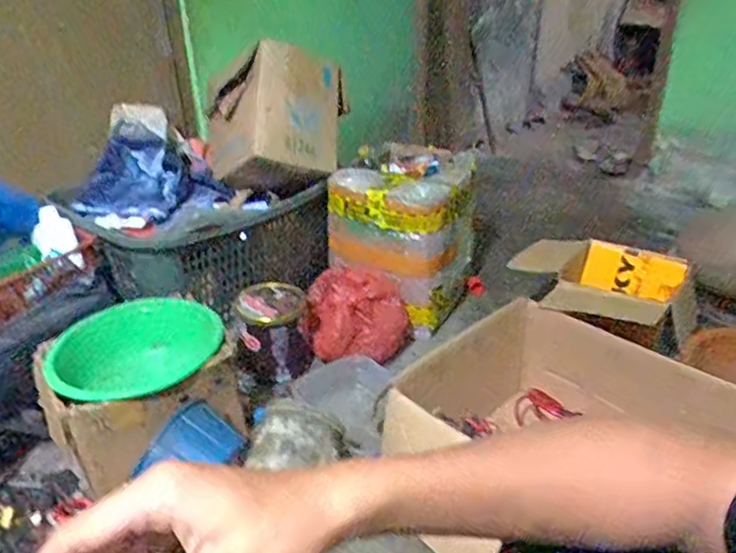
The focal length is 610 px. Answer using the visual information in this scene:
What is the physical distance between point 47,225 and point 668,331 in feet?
3.679

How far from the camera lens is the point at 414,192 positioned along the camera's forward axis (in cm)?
125.3

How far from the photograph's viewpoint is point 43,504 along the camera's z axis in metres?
0.972

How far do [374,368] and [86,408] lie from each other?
1.776ft

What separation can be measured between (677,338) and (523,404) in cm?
28.1

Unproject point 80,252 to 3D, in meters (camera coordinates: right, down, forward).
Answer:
(-0.541, -0.045, 1.156)

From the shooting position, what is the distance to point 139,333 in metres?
1.040

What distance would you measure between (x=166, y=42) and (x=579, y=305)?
113.8cm

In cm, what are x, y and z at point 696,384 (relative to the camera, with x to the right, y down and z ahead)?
(51.5, 16.9, 96.3)

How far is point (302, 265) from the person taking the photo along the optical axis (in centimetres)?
135.0

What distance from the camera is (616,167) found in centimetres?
122.3

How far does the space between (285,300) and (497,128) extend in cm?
62.1

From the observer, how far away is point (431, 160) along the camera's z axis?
1435mm

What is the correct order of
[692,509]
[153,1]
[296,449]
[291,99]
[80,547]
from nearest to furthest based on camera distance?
[80,547] → [692,509] → [296,449] → [291,99] → [153,1]

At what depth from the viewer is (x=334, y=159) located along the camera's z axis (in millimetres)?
1301

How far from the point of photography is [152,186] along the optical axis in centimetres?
134.9

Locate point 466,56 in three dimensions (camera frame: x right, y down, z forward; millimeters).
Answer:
(215, -481, 1343)

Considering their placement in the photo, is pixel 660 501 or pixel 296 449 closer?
pixel 660 501

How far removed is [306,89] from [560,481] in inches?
43.02

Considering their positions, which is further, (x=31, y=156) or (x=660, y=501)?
(x=31, y=156)

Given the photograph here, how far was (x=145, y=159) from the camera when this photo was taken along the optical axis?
1364 millimetres

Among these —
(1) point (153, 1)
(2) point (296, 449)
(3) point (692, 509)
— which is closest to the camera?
(3) point (692, 509)

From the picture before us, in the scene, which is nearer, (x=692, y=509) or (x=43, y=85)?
(x=692, y=509)
